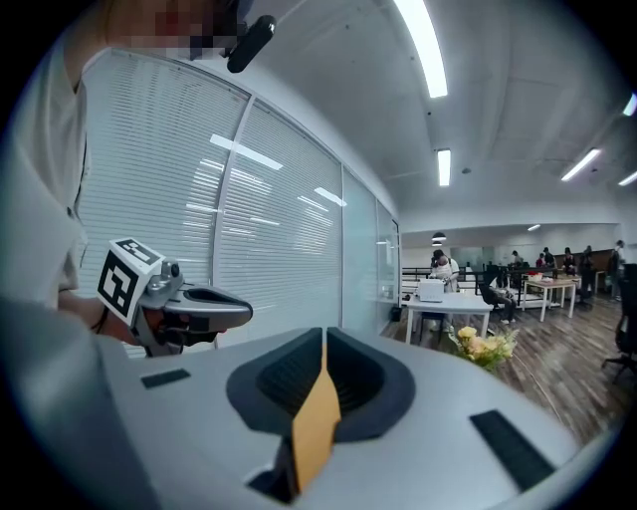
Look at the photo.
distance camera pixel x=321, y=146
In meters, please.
1.26 metres.

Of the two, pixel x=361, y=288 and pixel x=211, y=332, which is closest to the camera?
Pixel x=211, y=332.

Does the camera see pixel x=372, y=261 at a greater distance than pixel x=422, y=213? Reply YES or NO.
NO.

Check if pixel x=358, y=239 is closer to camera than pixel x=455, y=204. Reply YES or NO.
YES.

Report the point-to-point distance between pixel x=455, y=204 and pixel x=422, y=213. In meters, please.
0.95 metres.

